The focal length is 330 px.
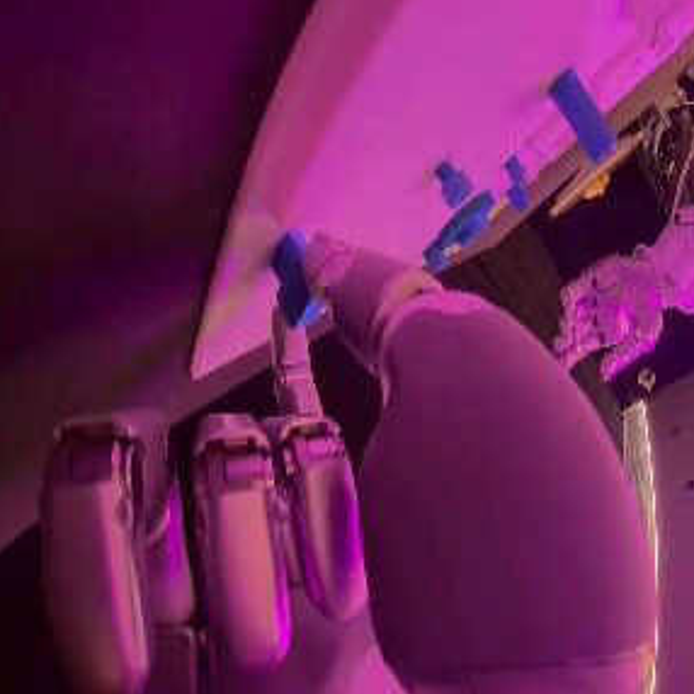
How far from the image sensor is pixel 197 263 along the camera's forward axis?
0.111m

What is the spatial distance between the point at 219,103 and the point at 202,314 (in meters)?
0.081

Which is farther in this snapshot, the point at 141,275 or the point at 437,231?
the point at 437,231

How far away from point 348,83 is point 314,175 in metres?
0.023

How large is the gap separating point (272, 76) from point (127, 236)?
0.052m

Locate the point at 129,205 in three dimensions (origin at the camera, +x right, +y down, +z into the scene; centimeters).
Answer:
(-5.7, -3.0, 7.3)

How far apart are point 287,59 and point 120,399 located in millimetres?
140

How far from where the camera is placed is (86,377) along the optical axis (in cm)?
10.8

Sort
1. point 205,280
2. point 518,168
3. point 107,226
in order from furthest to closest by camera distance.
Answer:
point 518,168
point 205,280
point 107,226

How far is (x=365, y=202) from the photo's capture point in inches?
4.65

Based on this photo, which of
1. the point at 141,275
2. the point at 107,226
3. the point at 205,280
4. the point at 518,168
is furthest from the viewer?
the point at 518,168

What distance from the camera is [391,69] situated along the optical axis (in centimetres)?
6.7

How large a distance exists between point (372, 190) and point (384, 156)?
1.6cm

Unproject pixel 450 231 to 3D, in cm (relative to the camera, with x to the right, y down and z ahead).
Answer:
(8.8, -8.2, 27.0)

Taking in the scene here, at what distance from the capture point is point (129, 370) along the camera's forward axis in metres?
0.129

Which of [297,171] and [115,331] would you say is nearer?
[297,171]

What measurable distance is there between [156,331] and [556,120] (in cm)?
27.1

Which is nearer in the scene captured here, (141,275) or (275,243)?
(141,275)

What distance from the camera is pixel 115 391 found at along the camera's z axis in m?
0.131

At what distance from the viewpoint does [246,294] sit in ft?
0.478

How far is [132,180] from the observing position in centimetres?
6.8

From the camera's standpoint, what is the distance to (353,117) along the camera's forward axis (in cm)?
7.4

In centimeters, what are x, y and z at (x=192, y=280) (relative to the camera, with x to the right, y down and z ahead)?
(-5.8, -2.1, 11.7)
